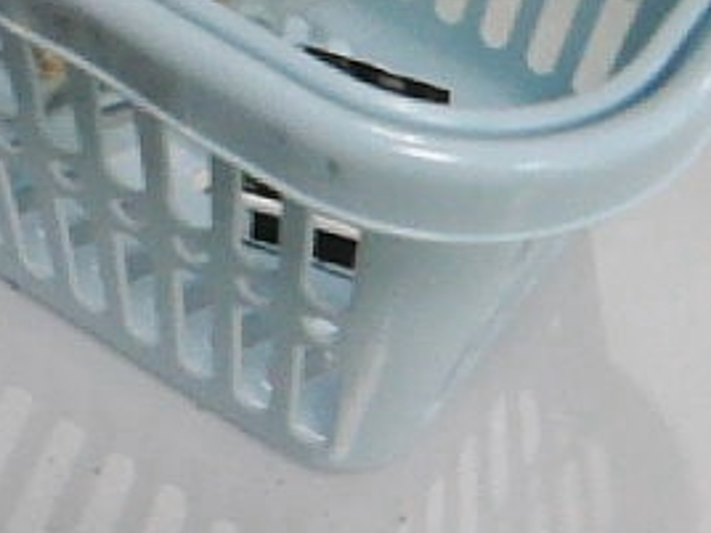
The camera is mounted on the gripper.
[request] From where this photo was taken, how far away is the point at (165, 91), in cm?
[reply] about 23.9cm
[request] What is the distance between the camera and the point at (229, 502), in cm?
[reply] about 38.3cm
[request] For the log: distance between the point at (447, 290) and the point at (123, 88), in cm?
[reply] about 8.4cm
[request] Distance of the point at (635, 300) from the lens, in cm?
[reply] about 44.5cm
